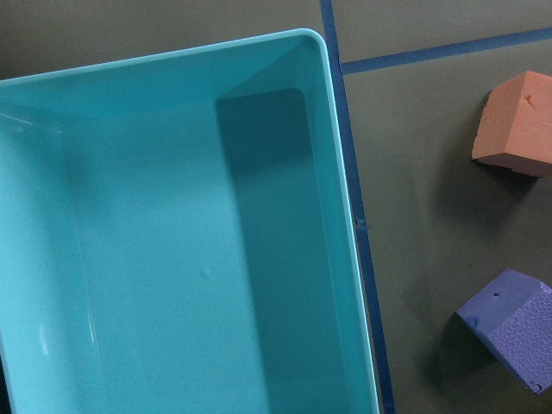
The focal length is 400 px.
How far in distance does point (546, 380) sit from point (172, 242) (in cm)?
31.8

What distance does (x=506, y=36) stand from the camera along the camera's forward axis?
0.342 metres

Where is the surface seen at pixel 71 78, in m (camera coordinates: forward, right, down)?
(0.259, -0.133, -0.084)

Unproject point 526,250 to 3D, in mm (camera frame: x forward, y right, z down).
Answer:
(351, 219, 36)

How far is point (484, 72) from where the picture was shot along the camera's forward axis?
0.344 m

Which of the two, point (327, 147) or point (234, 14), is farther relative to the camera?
point (234, 14)

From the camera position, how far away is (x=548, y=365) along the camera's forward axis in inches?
11.75

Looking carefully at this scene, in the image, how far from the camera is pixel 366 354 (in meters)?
0.259

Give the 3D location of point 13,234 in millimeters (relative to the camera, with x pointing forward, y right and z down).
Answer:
(294, -193, 18)

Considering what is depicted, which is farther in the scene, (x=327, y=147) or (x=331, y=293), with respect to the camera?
(x=331, y=293)

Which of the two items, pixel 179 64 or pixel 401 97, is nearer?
pixel 179 64

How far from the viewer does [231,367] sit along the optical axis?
36.4 cm

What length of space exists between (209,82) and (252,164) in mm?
80

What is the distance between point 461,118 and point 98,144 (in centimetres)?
32.0

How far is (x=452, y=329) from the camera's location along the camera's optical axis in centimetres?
35.7

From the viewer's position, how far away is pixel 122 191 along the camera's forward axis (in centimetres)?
35.9

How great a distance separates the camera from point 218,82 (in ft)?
1.019

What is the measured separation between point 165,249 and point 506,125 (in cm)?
29.6

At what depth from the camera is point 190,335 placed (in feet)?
1.194

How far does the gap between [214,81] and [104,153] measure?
0.415ft

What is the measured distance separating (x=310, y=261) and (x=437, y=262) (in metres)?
0.112
